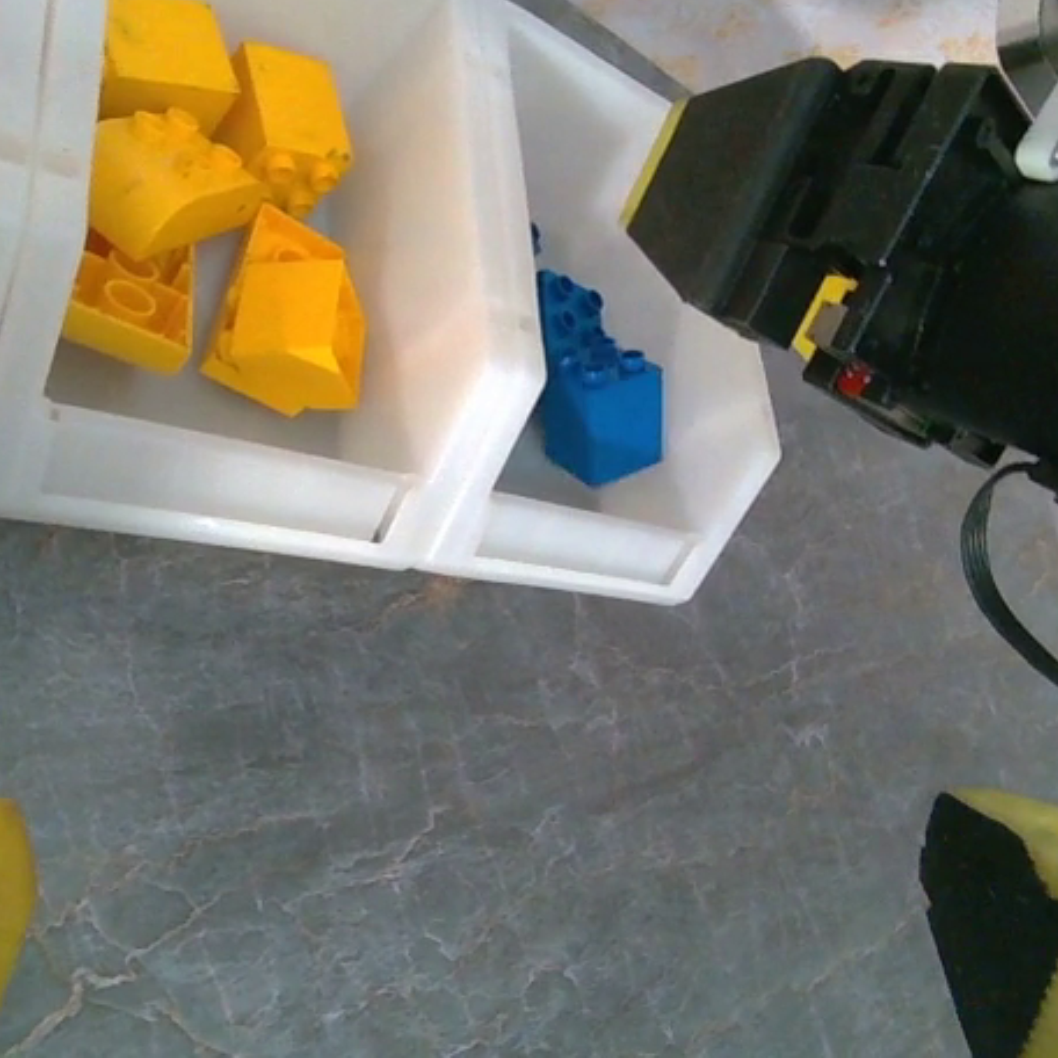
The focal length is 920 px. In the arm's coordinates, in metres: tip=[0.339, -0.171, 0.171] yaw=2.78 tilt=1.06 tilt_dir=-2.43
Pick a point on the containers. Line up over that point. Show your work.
Containers: at (193, 502)
Spot straight below the gripper: (34, 881)
Error right in the image ≈ 0.012 m
Error up in the image ≈ 0.085 m
Image right, in the arm's axes = (cos(yaw), sin(yaw)) = (cos(2.78), sin(2.78)) = (-0.935, 0.354)
Image up, in the arm's axes = (-sin(yaw), cos(yaw)) = (-0.354, -0.935)
Move = error right · image right + error up · image up = 0.012 · (-0.935, 0.354) + 0.085 · (-0.354, -0.935) = (-0.041, -0.075) m
Target = tip + move = (0.339, -0.171) + (-0.041, -0.075) = (0.298, -0.246) m
Length of the move = √((-0.041)² + (-0.075)²) = 0.085 m
Lined up before the move (within 0.02 m)? 0.085 ≥ 0.02, so no
